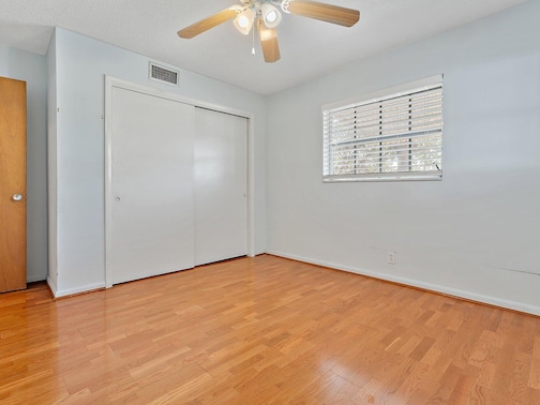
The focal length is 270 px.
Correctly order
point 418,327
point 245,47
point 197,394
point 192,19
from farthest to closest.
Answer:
point 245,47 > point 192,19 > point 418,327 > point 197,394

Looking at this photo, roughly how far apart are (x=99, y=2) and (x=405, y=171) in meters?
3.13

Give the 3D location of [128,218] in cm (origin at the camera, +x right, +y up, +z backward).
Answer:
(-154, -17, -300)

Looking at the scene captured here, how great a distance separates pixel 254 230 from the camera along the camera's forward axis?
4241 mm

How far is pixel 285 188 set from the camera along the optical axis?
4099mm

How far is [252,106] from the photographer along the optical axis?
165 inches

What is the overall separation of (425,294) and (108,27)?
3895mm

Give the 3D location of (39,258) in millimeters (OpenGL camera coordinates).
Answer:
(-2545, -620, -3067)

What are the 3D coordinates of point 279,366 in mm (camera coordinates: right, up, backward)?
(53, -917, -1526)

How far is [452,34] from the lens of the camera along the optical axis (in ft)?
8.18

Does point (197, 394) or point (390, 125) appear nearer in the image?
point (197, 394)

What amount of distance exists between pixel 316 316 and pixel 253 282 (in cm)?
100

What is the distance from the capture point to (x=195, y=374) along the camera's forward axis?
1.47 meters

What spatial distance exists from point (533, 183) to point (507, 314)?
1.06 m

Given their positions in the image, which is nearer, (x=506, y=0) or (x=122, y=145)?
(x=506, y=0)

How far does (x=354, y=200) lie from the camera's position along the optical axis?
10.8 feet

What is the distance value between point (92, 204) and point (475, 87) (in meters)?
3.76

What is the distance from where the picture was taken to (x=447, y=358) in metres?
1.59

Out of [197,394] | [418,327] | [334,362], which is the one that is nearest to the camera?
[197,394]

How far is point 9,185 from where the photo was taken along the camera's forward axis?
2.75m

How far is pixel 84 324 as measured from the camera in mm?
2049

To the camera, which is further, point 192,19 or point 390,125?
point 390,125

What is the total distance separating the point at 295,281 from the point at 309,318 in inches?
36.0
